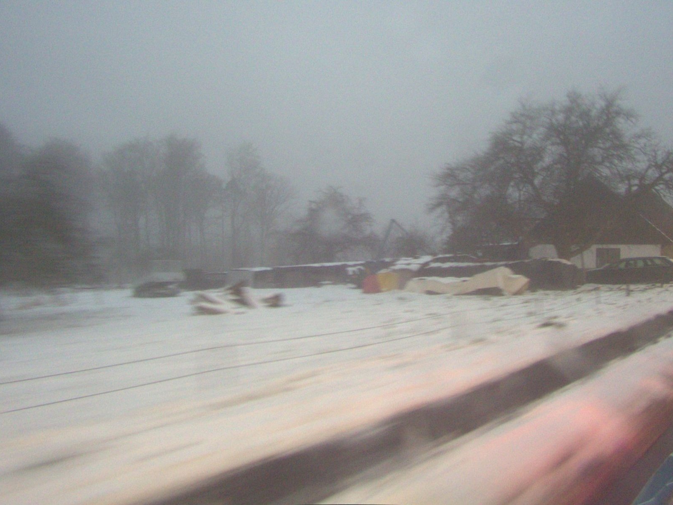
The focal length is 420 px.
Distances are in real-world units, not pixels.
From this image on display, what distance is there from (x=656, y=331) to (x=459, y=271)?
49.4 ft

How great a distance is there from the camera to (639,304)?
31.6ft

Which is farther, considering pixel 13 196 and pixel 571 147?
pixel 571 147

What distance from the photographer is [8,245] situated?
12174 mm

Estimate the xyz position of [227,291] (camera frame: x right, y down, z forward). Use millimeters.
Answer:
(-3834, 1303, 14873)

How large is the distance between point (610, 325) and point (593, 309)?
6.08ft

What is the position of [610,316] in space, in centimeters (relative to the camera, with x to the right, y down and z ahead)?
(535, 120, 801)

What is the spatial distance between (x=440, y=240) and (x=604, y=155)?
1675 cm

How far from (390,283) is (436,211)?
4403 mm

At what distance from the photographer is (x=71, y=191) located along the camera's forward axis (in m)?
13.4

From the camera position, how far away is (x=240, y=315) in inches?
495

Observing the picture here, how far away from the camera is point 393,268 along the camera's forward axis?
85.2 ft

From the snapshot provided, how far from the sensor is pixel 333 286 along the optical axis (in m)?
28.7

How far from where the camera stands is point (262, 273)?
106 ft

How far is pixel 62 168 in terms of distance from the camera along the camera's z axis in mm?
13894

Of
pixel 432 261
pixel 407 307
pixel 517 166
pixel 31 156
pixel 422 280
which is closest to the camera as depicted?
pixel 407 307

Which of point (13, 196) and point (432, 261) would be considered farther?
point (432, 261)

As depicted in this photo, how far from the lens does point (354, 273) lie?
27.5 meters

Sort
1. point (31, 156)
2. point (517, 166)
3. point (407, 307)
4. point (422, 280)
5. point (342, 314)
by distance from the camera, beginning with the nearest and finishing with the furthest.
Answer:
point (342, 314) < point (407, 307) < point (31, 156) < point (422, 280) < point (517, 166)

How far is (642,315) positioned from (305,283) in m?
22.9

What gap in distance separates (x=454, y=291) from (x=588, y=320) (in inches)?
433

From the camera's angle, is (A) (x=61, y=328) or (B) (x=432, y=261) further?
(B) (x=432, y=261)

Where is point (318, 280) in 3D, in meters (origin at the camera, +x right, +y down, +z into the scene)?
(-1.22, 1.92, 29.22)
